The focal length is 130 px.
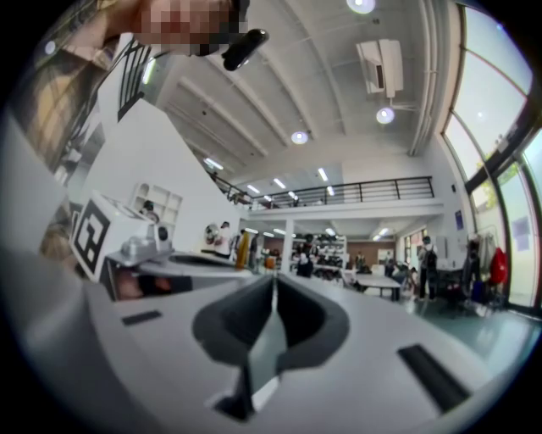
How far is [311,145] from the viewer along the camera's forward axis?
5.535 metres

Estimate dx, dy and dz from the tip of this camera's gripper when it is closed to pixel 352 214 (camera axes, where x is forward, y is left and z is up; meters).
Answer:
(3.639, -2.524, 0.042)

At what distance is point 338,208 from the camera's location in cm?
405.9

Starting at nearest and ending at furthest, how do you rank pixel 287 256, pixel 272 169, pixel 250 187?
pixel 287 256 < pixel 272 169 < pixel 250 187

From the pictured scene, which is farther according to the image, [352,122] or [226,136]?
[226,136]

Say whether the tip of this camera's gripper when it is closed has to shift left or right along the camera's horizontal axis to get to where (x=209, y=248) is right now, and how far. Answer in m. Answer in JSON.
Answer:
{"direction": "left", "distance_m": 1.702}

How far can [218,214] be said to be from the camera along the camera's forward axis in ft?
11.276

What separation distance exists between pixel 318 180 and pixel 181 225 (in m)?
7.067

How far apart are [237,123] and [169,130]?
3.663 meters

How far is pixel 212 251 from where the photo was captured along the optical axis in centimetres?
313.2

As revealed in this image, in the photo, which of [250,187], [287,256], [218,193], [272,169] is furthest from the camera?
[250,187]

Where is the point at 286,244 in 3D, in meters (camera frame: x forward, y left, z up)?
(4.854, -0.468, -1.163)

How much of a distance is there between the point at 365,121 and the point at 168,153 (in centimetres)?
647.3

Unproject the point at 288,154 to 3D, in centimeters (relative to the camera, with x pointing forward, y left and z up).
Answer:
(616.4, -70.3, 306.4)

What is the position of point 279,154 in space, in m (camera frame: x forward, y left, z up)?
(6.444, -0.282, 3.196)

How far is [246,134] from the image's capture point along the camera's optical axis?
213.96 inches

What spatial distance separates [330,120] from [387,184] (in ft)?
10.973

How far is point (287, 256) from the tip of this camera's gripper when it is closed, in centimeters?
487.6

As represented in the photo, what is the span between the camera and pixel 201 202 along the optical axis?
2962 mm

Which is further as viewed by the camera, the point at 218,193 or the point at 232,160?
the point at 232,160

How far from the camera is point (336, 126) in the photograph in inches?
177.99

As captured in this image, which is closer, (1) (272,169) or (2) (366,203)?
(2) (366,203)

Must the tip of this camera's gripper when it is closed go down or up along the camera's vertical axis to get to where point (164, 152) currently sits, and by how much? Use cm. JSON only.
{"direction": "up", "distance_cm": 142.6}

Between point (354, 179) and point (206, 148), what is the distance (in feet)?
25.710

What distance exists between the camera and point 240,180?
797.3cm

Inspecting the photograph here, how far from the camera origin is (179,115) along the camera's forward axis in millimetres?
4127

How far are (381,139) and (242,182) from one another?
7.530m
